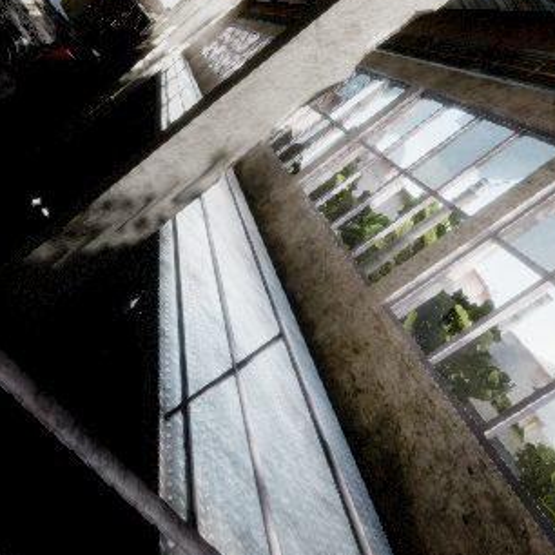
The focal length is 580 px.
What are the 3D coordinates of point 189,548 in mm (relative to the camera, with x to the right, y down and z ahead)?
(-140, 392, 931)

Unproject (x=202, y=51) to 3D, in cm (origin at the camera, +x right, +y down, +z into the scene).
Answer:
(-448, -1353, 3292)

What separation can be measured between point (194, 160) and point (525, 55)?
243 inches

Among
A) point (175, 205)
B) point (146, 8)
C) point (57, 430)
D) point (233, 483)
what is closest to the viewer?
point (57, 430)

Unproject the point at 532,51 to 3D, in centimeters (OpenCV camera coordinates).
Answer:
(339, -312, 823)

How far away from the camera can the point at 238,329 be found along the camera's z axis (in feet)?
15.5

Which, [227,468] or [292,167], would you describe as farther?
[292,167]

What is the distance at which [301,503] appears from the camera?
360cm

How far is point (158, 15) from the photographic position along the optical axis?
1178 inches

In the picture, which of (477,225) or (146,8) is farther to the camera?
(146,8)

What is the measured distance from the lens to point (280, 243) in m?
8.92

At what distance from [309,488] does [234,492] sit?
109 cm

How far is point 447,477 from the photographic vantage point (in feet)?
15.7

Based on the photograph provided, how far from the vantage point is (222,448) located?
10.0ft

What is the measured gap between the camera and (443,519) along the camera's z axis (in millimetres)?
4594

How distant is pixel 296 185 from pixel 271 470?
23.7 feet

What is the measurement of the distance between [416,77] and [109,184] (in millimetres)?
7644

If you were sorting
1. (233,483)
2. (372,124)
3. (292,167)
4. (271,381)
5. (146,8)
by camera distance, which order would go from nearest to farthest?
(233,483)
(271,381)
(372,124)
(146,8)
(292,167)

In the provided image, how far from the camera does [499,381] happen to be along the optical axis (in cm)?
8115

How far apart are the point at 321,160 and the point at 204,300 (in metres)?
6.33

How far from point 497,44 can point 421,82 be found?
130 cm

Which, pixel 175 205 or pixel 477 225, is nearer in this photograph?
pixel 175 205

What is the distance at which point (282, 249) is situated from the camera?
28.7 feet
